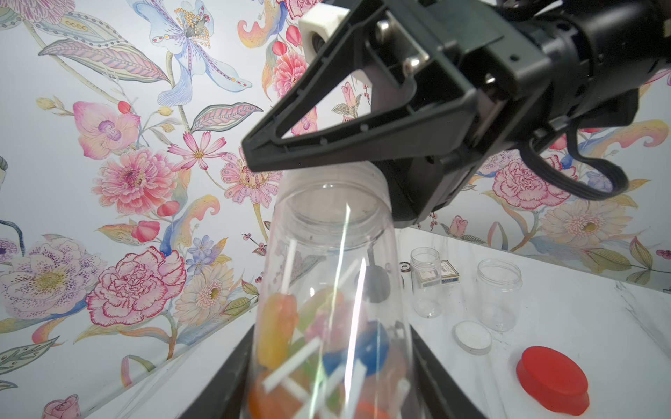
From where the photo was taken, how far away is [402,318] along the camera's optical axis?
0.077 meters

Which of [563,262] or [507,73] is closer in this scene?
[507,73]

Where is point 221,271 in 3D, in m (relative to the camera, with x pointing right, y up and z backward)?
(-0.258, -0.146, -0.550)

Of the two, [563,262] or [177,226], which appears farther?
[563,262]

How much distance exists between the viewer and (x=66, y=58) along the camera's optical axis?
367 mm

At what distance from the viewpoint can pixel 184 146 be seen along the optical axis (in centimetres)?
47.9

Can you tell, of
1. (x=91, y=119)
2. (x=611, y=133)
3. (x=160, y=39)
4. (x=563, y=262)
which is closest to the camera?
(x=91, y=119)

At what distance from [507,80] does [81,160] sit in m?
0.567

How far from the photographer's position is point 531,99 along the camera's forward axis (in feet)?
0.274

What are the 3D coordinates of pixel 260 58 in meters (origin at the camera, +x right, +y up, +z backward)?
(-0.171, 0.326, -0.562)

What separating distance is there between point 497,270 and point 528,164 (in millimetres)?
373

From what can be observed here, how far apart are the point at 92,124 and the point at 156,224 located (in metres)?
0.186

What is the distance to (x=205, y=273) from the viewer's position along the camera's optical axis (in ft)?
1.732

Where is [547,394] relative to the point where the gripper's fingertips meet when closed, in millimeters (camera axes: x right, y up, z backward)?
(279, -180, -208)

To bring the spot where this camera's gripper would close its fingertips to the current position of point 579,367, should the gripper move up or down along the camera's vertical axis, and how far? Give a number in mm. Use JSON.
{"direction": "down", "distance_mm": 155}

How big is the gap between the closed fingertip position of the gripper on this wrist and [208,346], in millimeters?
524

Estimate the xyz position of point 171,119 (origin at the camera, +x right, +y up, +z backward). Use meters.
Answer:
(-0.316, 0.156, -0.461)

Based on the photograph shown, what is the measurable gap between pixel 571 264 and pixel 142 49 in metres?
1.022

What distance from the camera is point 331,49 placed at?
0.299ft

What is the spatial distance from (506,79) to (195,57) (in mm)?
574

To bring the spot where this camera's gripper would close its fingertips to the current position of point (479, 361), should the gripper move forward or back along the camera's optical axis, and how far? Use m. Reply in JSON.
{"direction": "forward", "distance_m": 0.276}

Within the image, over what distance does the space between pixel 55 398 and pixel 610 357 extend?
0.891 metres

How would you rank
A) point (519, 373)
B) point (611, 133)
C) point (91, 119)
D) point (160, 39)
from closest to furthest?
point (519, 373), point (91, 119), point (160, 39), point (611, 133)

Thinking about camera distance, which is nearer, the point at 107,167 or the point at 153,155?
the point at 107,167

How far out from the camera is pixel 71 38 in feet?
1.209

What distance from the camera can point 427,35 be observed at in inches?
3.16

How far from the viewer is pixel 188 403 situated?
39.0cm
